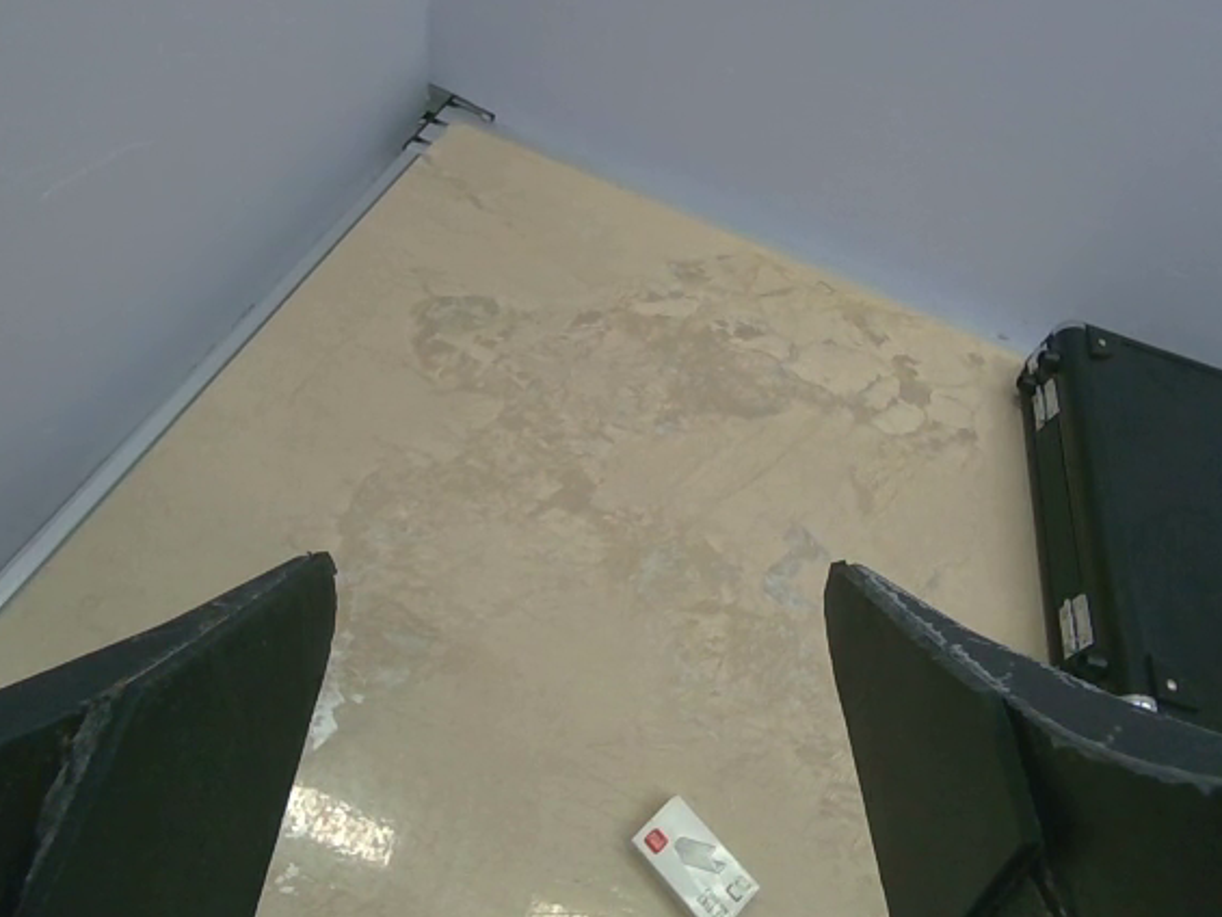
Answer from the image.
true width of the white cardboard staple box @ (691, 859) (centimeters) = 2.9
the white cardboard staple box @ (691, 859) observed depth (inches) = 14.6
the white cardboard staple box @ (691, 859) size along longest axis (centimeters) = 5.3
